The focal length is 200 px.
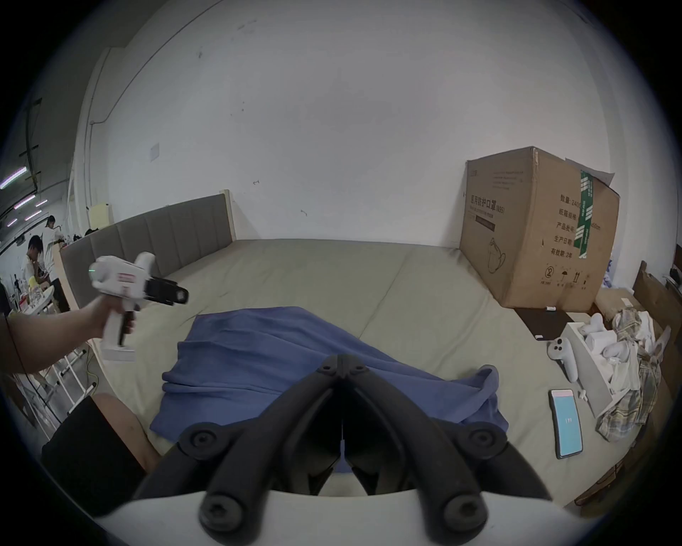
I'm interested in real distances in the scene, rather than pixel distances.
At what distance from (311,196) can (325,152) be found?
0.892 feet

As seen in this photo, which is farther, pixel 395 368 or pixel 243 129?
pixel 243 129

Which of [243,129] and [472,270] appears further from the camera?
[243,129]

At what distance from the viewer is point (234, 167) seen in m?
1.162

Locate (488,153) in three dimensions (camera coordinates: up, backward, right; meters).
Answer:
(0.652, -0.775, 0.801)

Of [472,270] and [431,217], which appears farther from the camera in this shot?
[431,217]

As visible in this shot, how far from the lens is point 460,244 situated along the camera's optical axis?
1.009 meters

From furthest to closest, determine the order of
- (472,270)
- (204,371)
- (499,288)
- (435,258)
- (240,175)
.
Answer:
(240,175), (435,258), (472,270), (499,288), (204,371)

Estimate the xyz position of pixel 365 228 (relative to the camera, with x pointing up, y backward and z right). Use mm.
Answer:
(258, -1144, 142)

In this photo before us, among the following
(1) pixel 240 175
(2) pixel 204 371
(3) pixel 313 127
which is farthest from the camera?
(1) pixel 240 175

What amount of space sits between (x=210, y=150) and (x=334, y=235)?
1188 mm

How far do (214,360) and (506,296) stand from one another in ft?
2.688

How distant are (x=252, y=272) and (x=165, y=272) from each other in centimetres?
56.5

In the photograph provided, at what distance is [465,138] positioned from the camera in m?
0.783

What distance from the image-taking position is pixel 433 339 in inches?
16.58

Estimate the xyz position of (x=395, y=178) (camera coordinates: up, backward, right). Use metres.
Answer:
(0.508, -0.988, 0.295)

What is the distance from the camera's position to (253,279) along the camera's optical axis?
736mm

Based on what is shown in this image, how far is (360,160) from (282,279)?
29.94 inches

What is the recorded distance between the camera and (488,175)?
0.614 m

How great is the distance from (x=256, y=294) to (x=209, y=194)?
3.988ft

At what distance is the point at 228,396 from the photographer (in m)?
0.281

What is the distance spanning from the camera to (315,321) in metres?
0.479

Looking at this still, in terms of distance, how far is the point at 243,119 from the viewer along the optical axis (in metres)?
1.001
